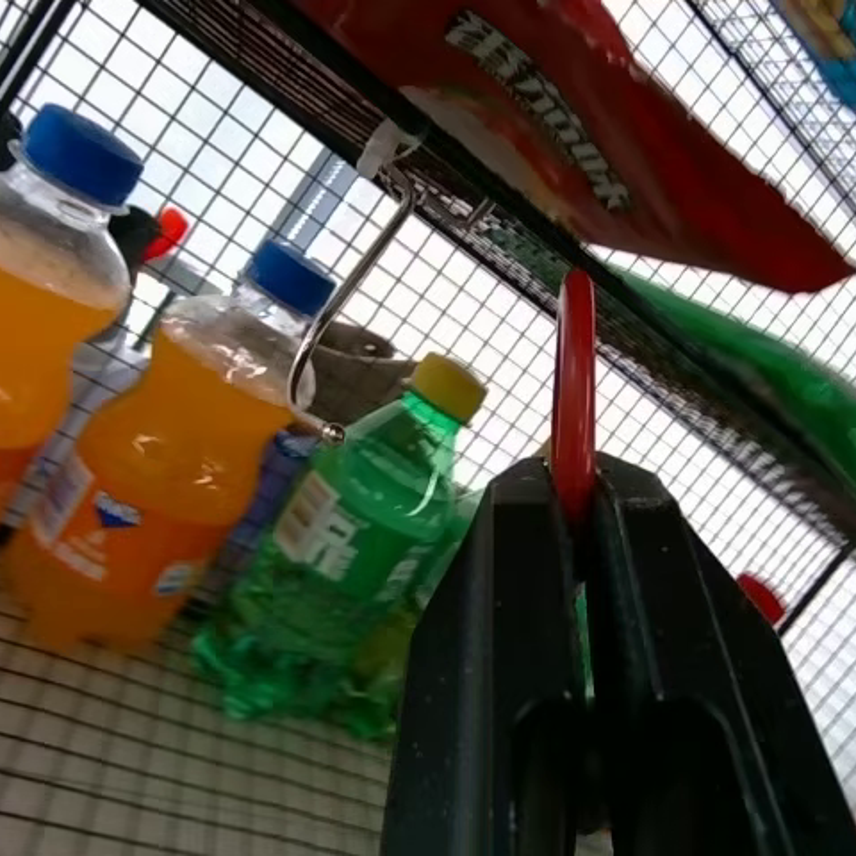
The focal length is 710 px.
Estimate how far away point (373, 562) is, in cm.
28.6
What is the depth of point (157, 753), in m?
0.252
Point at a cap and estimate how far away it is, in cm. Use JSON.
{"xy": [66, 147], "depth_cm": 20.3}
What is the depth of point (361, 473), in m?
0.285
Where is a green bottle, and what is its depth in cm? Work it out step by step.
Pixel: (364, 521)
Edges: (237, 717), (464, 367)
Size in the image = sqrt((464 - 237)^2 + (717 - 367)^2) = 417 px
Actual size ≈ 17.7 cm
Depth = focal length * actual size / size in the image = 710 * 17.7 / 417 = 30.1 cm
